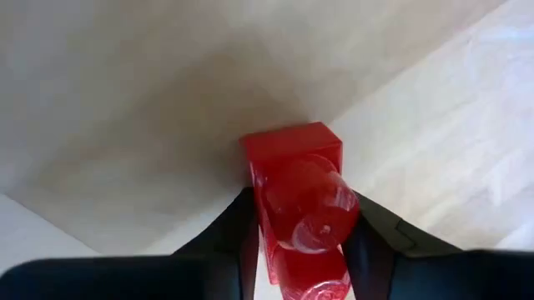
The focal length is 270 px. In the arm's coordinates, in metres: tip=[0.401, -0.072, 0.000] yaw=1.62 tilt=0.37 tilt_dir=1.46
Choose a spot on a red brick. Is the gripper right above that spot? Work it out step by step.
Red brick: at (299, 196)
Where the gripper would land: (288, 190)
Error right in the image ≈ -0.013 m (measured in the arm's xy plane; from this camera angle, the point appears right of the landing spot)
Error up in the image ≈ 0.022 m (measured in the arm's xy plane; from this camera angle, the point appears below the landing spot)
Image right, in the arm's axes = (cos(yaw), sin(yaw)) = (cos(1.62), sin(1.62)) = (-0.049, 0.999)
Image up, in the arm's axes = (-sin(yaw), cos(yaw)) = (-0.999, -0.049)
Move = error right * image right + error up * image up = -0.013 * (-0.049, 0.999) + 0.022 * (-0.999, -0.049) = (-0.021, -0.014) m
New position = tip + move = (0.401, -0.072) + (-0.021, -0.014) = (0.380, -0.086) m
Distance to move = sqrt((-0.021)^2 + (-0.014)^2) = 0.025 m
Lined up (within 0.02 m)? 0.025 >= 0.02, so no
